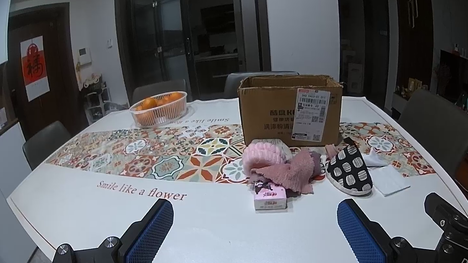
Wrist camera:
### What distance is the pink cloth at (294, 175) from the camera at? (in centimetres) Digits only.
33.1

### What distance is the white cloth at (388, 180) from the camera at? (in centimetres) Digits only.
33.6

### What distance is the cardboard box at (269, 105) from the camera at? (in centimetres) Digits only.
43.7

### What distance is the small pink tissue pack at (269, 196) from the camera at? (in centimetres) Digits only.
31.0

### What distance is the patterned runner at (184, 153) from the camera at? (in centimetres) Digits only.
50.3

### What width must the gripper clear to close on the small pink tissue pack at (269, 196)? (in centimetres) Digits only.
5.2

